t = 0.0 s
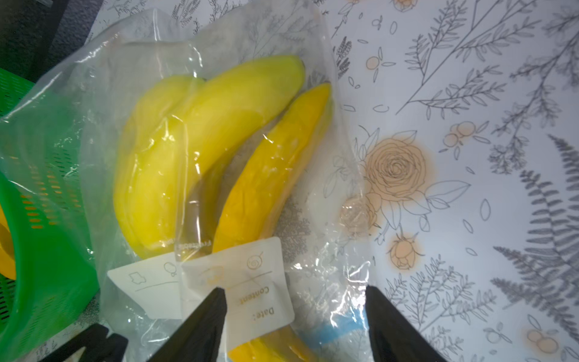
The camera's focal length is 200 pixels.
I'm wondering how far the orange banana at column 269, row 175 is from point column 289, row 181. Approximately 0.016 m
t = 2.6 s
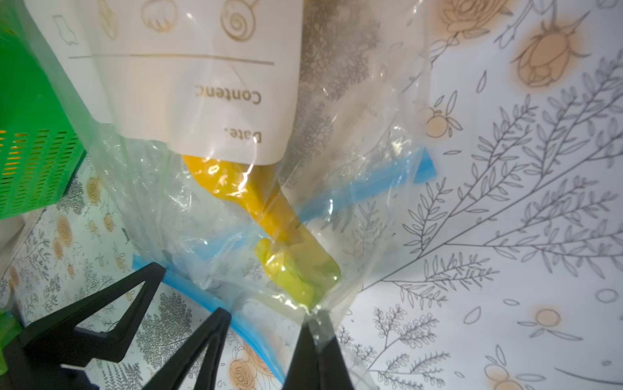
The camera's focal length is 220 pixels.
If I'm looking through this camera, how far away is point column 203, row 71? Approximately 0.074 m
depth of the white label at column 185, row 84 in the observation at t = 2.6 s Approximately 0.078 m
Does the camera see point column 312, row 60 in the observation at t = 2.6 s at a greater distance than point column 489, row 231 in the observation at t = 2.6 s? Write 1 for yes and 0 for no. 1
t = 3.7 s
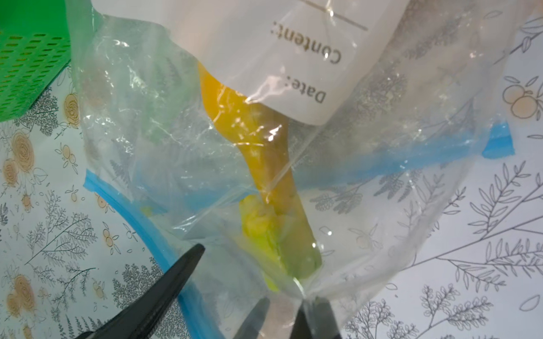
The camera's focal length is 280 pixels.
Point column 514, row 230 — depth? Approximately 0.129 m
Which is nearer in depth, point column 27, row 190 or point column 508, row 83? Point column 508, row 83
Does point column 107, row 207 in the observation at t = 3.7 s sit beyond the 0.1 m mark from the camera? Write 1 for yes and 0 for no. 1
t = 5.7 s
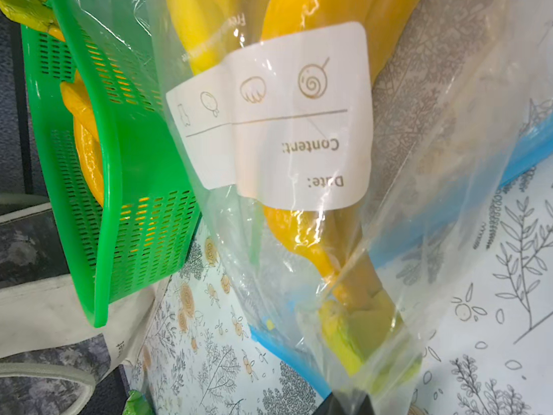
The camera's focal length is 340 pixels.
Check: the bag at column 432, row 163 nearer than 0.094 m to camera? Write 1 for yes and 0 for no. 0
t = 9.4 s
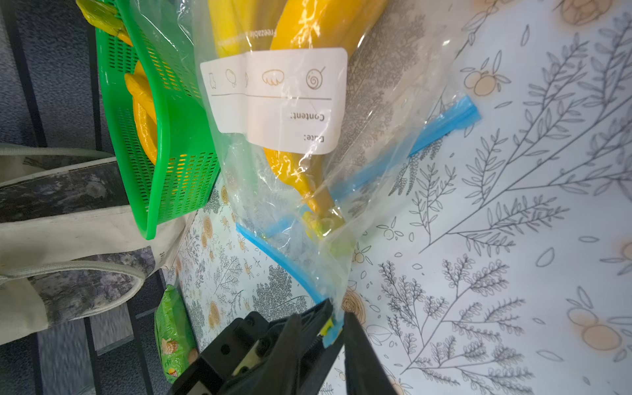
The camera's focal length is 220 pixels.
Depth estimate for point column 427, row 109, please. Approximately 0.146 m
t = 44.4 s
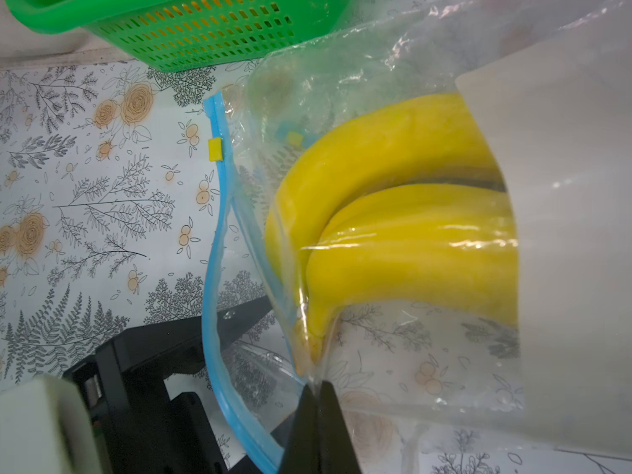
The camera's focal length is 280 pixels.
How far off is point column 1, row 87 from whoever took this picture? Approximately 0.346 m
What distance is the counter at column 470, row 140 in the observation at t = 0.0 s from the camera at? Approximately 0.130 m
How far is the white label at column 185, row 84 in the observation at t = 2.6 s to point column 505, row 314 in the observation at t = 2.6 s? Approximately 0.170 m
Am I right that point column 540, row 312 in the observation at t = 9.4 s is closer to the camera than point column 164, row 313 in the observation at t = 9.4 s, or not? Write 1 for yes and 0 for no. 1
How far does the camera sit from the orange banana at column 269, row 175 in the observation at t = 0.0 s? Approximately 0.128 m
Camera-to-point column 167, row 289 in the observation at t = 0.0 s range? Approximately 0.140 m
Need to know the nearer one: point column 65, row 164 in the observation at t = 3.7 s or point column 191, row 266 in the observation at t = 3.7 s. Point column 191, row 266 in the observation at t = 3.7 s
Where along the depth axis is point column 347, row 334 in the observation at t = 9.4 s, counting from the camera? Approximately 0.080 m
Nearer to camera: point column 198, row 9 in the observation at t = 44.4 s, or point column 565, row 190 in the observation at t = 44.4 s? Point column 565, row 190 in the observation at t = 44.4 s
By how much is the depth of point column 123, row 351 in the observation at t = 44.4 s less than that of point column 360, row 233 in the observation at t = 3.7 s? 0.037 m
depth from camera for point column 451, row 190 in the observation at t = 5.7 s Approximately 0.146 m
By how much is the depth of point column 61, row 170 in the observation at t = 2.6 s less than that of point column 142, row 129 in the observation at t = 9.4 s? 0.158 m
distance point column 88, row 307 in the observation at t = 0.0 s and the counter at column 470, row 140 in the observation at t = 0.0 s Approximately 0.496 m
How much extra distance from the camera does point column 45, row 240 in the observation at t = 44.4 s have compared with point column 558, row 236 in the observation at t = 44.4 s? Approximately 0.214 m
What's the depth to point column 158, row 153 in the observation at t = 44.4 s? Approximately 0.261 m
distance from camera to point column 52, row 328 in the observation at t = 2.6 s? Approximately 0.155 m
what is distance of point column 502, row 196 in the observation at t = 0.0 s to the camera Approximately 0.123 m
